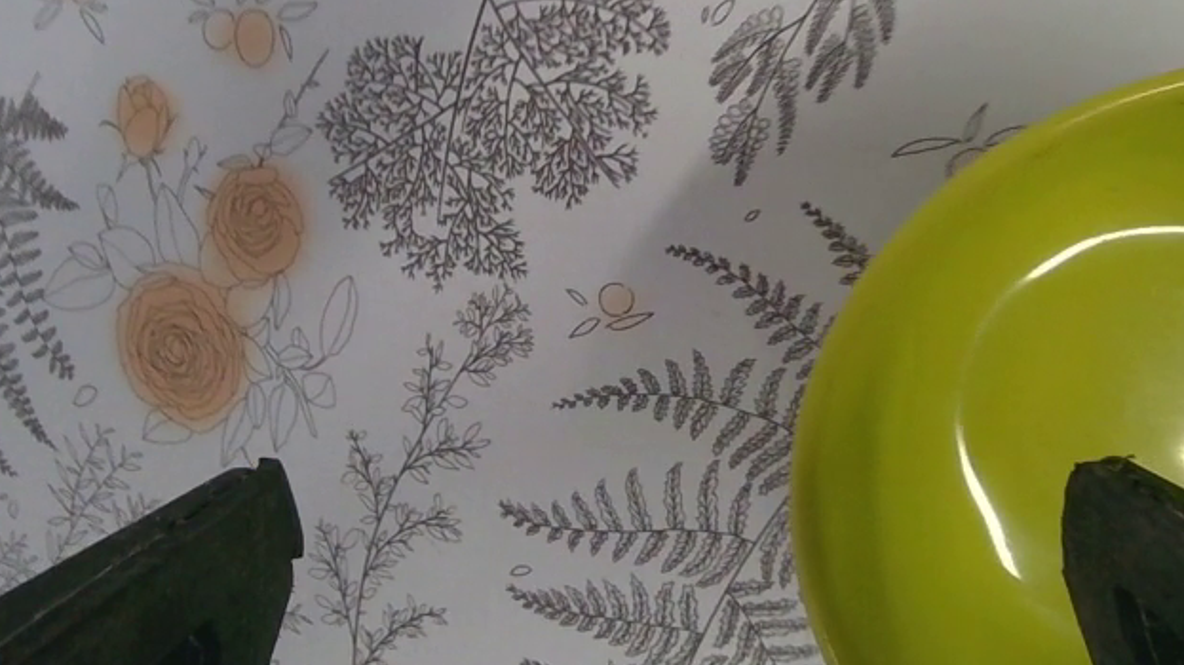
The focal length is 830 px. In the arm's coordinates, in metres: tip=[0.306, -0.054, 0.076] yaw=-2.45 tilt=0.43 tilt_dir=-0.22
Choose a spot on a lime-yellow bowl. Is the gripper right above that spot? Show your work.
Lime-yellow bowl: at (1162, 293)
Where the gripper would land: (772, 351)
Offset right in the picture ≈ 0.067 m
Offset up in the picture ≈ 0.015 m
Picture right, in the arm's axes = (cos(yaw), sin(yaw)) = (cos(-2.45), sin(-2.45)) = (-0.770, -0.638)
Picture up, in the arm's axes = (-sin(yaw), cos(yaw)) = (0.638, -0.770)
Move = offset right * picture right + offset up * picture up = 0.067 * (-0.770, -0.638) + 0.015 * (0.638, -0.770) = (-0.042, -0.054) m
New position = tip + move = (0.306, -0.054) + (-0.042, -0.054) = (0.264, -0.108) m
Distance to move = sqrt((-0.042)^2 + (-0.054)^2) = 0.068 m
Lined up (within 0.02 m)? 0.068 >= 0.02, so no
